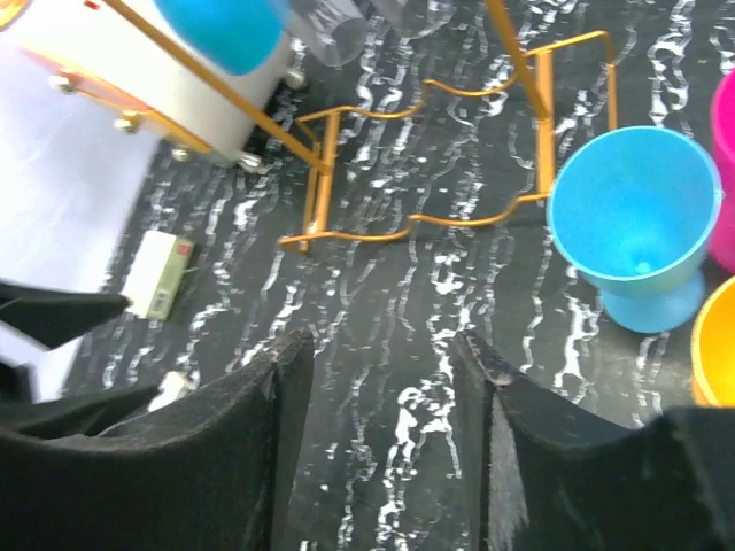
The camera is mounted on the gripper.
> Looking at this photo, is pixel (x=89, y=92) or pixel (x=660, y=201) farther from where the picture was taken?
pixel (x=89, y=92)
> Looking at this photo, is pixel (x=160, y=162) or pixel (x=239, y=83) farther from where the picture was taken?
pixel (x=160, y=162)
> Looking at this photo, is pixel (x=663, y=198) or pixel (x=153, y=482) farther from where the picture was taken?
pixel (x=663, y=198)
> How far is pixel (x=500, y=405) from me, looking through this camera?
roughly 8.4 cm
